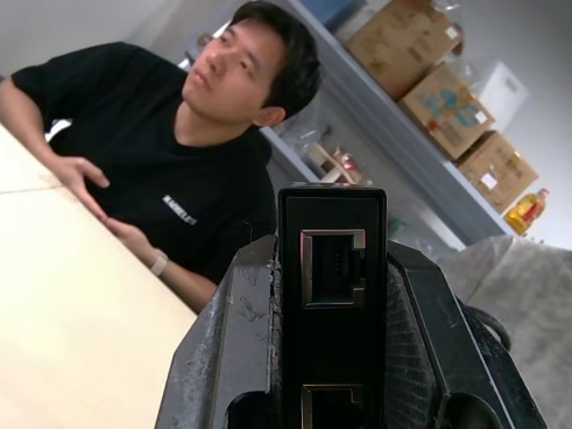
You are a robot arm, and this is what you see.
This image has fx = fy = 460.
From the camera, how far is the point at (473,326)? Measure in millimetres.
69 millimetres
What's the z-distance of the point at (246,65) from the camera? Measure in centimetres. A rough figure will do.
86 centimetres
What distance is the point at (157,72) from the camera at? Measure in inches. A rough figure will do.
38 inches
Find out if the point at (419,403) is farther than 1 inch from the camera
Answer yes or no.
yes
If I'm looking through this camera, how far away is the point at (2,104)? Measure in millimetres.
830 millimetres
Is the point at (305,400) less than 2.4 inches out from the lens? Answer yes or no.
no
